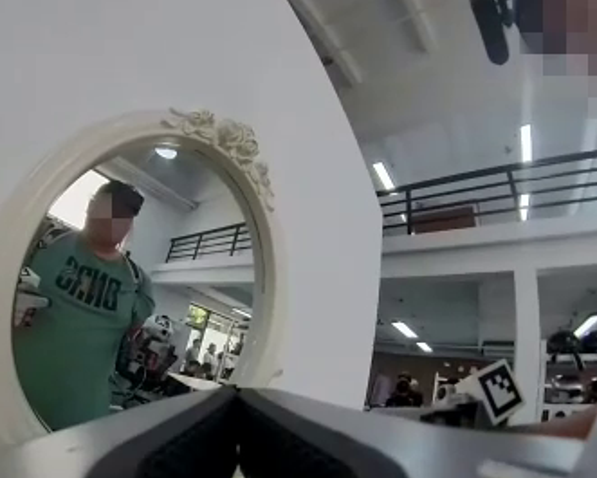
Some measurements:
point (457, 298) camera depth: 370.9 cm
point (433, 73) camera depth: 431.2 cm
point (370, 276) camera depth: 122.9 cm
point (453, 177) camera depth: 358.4 cm
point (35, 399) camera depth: 20.5 cm
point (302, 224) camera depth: 74.1 cm
